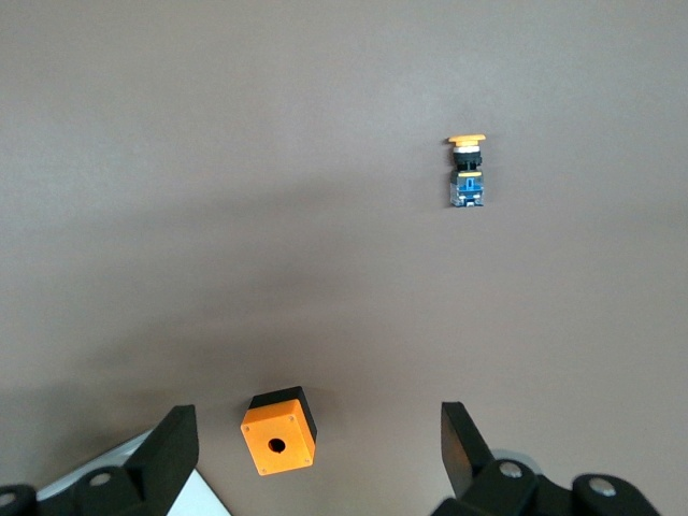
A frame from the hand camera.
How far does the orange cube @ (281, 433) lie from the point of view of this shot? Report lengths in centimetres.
Roughly 51.1 cm.
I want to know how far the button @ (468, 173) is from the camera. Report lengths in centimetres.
Roughly 45.3 cm.
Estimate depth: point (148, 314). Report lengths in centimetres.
Roughly 54.5 cm.
